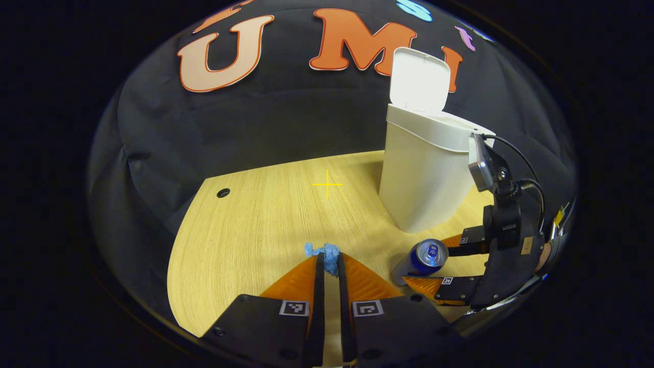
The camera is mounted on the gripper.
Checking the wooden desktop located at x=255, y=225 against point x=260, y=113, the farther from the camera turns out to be point x=260, y=113.
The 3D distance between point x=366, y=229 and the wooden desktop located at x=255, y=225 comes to 10.3 inches.
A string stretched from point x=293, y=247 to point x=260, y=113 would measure 17.4 inches.
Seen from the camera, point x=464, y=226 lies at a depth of 12.3 inches.
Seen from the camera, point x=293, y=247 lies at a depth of 12.4 inches.
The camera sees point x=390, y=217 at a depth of 14.2 inches.
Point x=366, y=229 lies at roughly 13.4 inches from the camera.
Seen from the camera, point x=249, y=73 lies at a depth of 12.7 inches.
